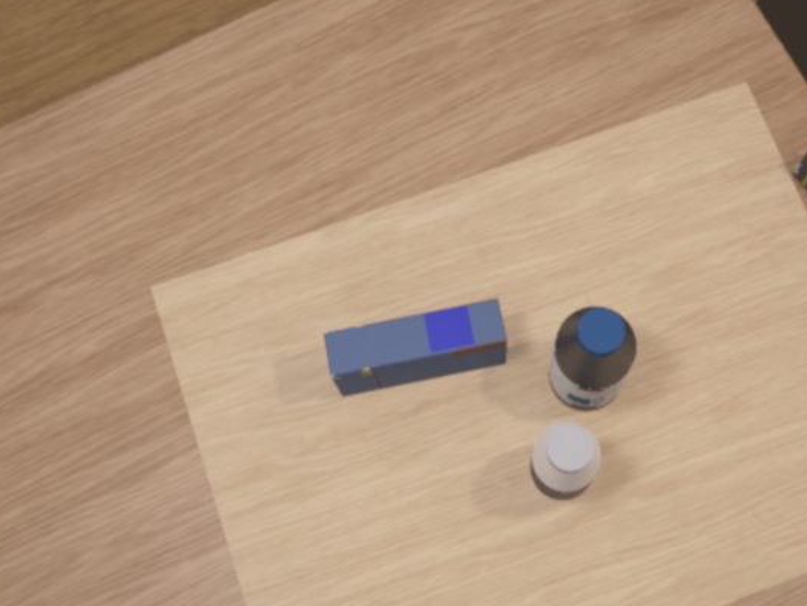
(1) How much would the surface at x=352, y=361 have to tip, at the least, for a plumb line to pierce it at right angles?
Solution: 0°
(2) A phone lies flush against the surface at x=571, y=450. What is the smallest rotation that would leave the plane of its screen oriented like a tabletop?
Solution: 0°
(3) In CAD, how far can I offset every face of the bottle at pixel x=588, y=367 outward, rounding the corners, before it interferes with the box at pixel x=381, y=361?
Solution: 3.2 cm
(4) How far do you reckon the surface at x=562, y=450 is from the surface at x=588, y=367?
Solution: 5.7 cm
